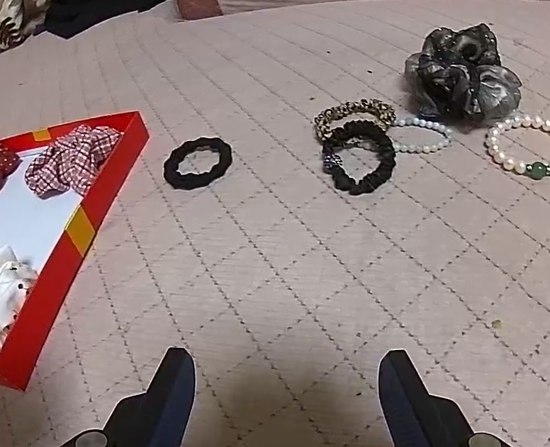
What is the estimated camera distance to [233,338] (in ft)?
0.769

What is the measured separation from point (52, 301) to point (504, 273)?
11.30 inches

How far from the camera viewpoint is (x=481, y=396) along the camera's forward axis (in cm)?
17.8

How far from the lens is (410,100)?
1.142ft

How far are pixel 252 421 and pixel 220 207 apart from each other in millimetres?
159

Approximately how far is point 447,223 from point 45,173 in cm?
32.3

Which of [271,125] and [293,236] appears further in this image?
[271,125]

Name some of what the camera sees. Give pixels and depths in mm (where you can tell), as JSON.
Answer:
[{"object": "black hair tie", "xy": [196, 161]}, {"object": "red tray", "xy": [66, 267], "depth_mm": 284}, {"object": "black scrunchie band", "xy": [359, 156]}, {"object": "leopard hair tie", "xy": [354, 112]}, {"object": "grey-black scrunchie", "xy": [463, 75], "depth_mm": 285}]

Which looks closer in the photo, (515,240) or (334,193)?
(515,240)

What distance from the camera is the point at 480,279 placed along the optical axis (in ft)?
0.728

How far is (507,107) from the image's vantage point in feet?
0.939

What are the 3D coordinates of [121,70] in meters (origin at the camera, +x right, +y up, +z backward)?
(-0.209, 0.210, -0.544)

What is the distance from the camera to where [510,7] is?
44.3cm

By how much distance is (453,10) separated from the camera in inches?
17.95

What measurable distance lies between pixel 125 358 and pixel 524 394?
0.716ft

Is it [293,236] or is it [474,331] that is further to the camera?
[293,236]

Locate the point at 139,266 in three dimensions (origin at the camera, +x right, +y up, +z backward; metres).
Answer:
(-0.093, -0.029, -0.289)

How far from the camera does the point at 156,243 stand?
0.301m
